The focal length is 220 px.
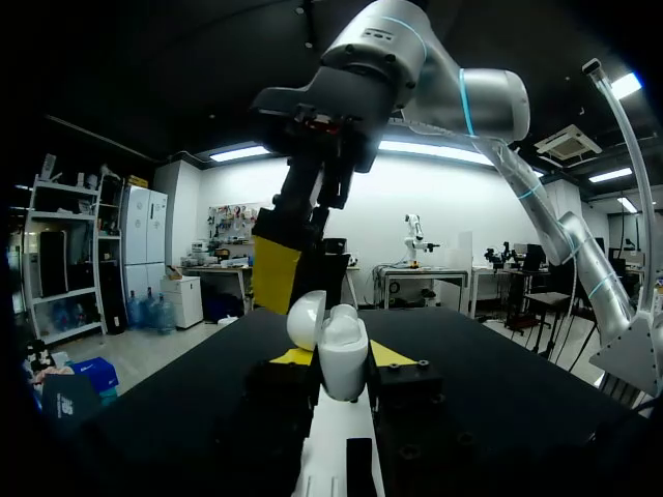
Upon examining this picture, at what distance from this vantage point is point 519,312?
2609mm

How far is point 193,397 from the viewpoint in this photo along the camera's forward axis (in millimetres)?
202

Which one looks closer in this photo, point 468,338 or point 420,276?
point 468,338

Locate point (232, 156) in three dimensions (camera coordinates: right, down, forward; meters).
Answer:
(-1.753, -1.597, 2.750)

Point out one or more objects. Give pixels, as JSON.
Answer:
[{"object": "white case", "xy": [342, 348]}]

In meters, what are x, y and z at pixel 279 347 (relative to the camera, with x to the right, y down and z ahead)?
(-0.139, 0.178, 0.410)

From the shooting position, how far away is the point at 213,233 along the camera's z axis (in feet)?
10.357

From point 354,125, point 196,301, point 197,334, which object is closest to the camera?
point 354,125

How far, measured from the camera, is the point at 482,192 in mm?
3129

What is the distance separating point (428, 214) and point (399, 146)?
1.122 metres

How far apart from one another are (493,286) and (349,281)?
8.279 feet

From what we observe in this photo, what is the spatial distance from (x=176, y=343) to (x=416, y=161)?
13.557 feet

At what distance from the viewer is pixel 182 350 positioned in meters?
1.553

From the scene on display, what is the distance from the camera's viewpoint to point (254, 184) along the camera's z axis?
317.6 centimetres

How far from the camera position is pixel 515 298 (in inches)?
103.59

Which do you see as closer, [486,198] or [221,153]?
[221,153]

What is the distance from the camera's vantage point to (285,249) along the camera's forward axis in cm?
9.2

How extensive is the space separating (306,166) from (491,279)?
3956 millimetres
